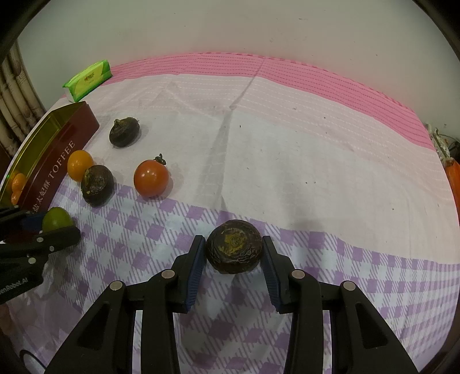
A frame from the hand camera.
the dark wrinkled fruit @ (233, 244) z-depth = 10.5 cm
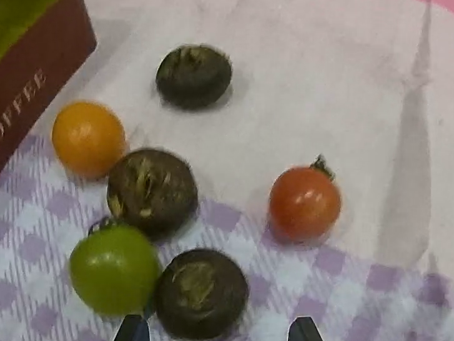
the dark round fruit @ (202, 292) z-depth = 14.2 cm
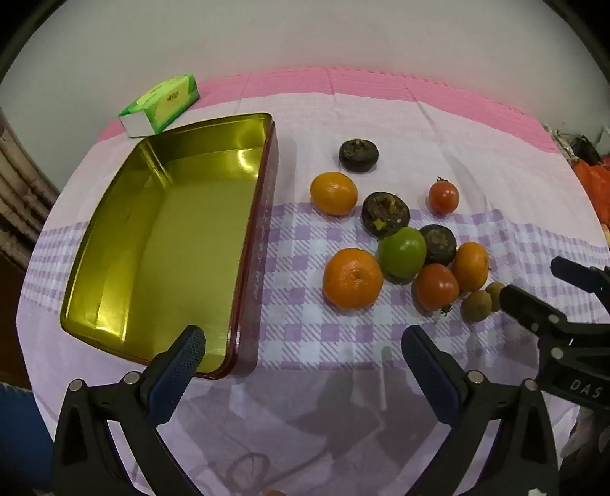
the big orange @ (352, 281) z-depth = 14.1 cm
